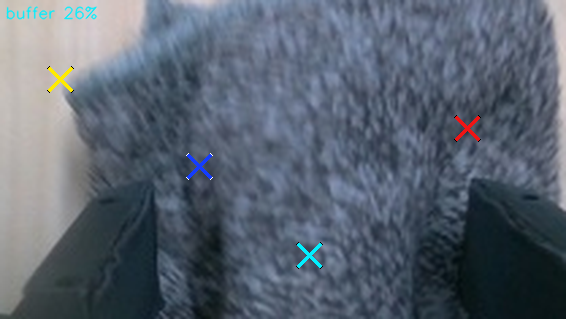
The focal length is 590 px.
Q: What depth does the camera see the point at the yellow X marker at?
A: about 0.161 m
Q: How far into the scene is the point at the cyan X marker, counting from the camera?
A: about 0.101 m
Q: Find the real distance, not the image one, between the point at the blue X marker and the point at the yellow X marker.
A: about 0.063 m
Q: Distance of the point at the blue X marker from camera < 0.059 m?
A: no
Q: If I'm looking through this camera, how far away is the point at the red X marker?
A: about 0.132 m
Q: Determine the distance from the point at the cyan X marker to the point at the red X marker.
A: about 0.053 m
